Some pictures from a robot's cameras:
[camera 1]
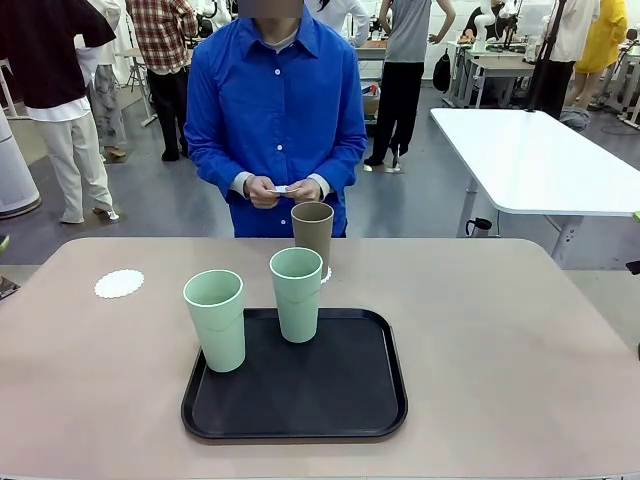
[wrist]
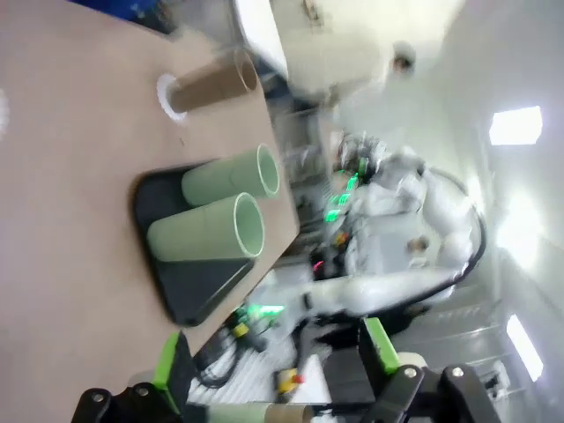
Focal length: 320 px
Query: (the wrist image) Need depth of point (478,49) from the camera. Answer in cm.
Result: about 274 centimeters
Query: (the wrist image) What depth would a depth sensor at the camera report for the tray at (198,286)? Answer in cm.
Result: about 54 centimeters
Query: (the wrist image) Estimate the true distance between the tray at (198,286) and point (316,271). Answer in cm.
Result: about 229 centimeters
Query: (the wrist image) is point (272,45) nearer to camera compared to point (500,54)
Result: yes
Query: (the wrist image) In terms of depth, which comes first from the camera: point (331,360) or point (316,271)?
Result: point (316,271)
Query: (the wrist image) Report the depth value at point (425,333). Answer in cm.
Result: about 389 centimeters
